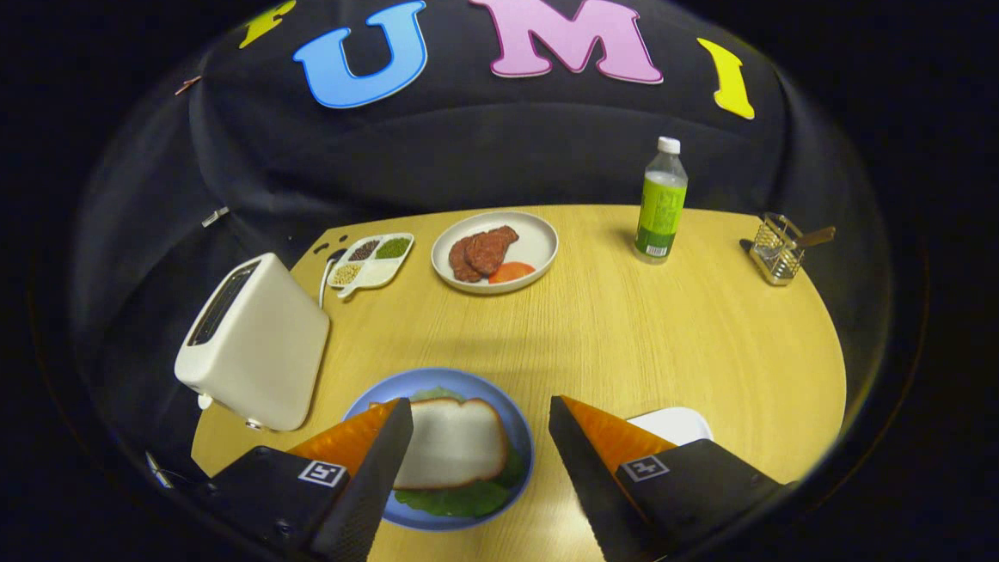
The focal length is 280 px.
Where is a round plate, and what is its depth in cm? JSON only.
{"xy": [534, 247], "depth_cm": 45.0}
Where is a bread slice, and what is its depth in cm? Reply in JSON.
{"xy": [458, 448], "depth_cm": 21.6}
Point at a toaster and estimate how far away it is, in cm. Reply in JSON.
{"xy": [248, 362], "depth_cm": 19.9}
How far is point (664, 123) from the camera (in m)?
0.376
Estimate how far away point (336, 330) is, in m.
0.382
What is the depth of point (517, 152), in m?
0.503
